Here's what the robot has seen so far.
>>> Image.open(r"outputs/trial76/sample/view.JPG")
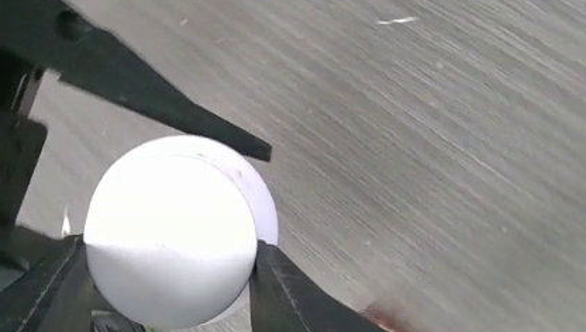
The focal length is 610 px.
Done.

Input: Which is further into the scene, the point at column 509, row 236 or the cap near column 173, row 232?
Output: the point at column 509, row 236
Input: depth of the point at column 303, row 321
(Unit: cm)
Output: 9.4 cm
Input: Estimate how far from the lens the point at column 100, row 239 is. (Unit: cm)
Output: 13.0 cm
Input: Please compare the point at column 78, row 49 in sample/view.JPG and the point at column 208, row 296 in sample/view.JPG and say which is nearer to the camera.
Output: the point at column 208, row 296 in sample/view.JPG
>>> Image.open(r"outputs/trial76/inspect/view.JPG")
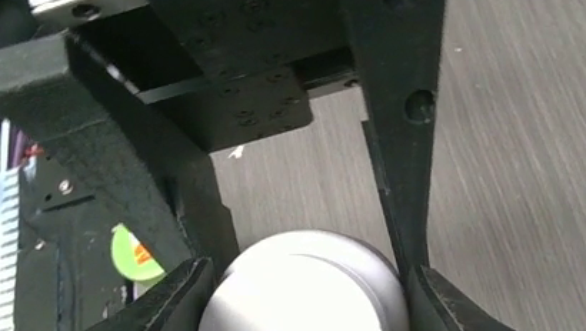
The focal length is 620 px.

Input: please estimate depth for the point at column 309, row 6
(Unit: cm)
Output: 14.7 cm
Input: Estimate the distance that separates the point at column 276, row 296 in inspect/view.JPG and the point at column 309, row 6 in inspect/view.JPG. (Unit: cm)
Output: 6.8 cm
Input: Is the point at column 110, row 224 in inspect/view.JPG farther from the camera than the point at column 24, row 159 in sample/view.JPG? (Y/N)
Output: Y
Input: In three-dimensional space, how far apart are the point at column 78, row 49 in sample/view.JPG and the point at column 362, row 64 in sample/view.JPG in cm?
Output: 28.8 cm
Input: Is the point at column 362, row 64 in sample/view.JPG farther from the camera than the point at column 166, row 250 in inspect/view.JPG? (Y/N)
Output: Y
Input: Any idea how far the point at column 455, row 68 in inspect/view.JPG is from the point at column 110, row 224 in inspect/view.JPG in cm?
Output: 30.1 cm
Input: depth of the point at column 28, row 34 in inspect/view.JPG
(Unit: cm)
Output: 47.0 cm
